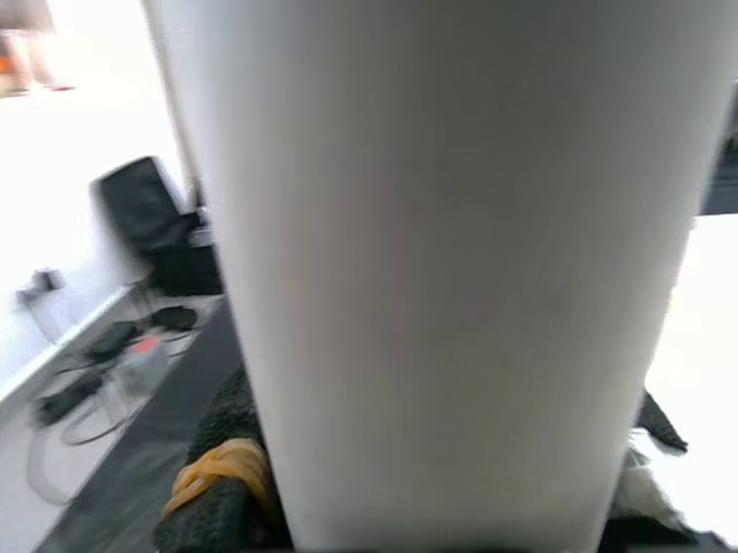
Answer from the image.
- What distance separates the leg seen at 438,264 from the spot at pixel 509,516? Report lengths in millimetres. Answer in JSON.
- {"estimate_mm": 37}
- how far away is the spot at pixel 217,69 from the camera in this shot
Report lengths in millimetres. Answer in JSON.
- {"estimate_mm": 45}
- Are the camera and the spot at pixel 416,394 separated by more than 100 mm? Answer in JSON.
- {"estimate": false}
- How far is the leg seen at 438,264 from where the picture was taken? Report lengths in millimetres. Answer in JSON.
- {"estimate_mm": 46}
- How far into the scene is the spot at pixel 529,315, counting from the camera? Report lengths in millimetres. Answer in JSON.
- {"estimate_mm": 47}
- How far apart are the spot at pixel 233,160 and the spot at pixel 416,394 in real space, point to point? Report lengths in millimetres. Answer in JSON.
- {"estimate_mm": 32}
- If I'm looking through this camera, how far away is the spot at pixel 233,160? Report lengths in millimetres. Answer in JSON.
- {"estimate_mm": 48}
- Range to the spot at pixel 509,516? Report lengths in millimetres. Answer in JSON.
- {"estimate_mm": 60}
